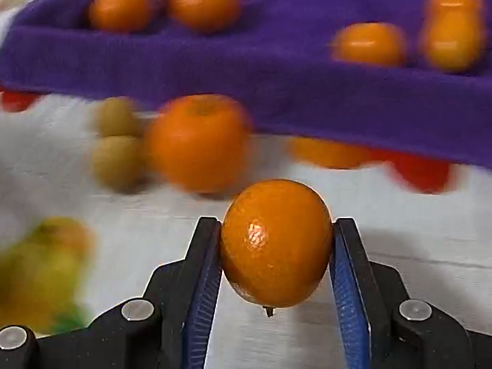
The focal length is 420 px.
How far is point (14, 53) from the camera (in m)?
0.241
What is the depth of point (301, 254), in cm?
10.4
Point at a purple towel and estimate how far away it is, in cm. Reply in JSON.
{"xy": [337, 81], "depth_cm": 18.6}
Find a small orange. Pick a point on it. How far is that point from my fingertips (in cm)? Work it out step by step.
Where the fingertips would meet: at (279, 240), depth ≈ 12.9 cm
Small orange: at (277, 243), depth ≈ 10.3 cm
Ahead = object depth - fingertip depth = 10.3 - 12.9 = -2.6 cm
Right of the fingertips ≈ -0.1 cm
Down from the fingertips ≈ -0.6 cm
Total distance = sqrt(ahead^2 + right^2 + down^2) = sqrt((-2.6)^2 + (-0.1)^2 + (-0.6)^2) = 2.7 cm
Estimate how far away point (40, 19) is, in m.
0.252
